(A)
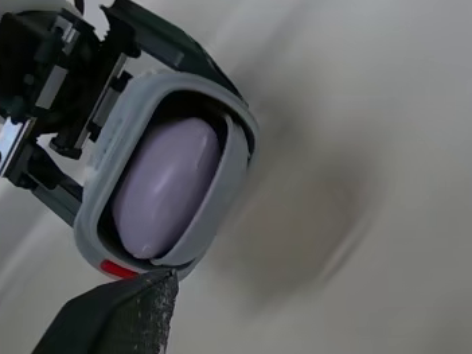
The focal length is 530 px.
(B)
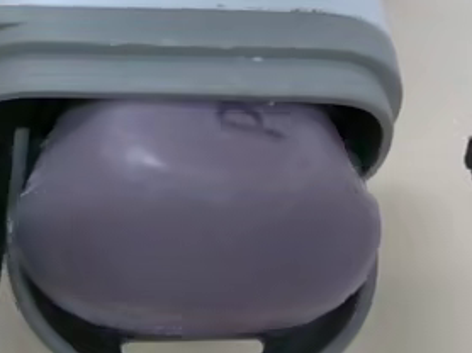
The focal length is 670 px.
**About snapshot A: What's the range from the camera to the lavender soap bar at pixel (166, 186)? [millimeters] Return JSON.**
{"value_mm": 166}

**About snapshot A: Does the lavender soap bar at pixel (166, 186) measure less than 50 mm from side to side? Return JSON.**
{"value": true}

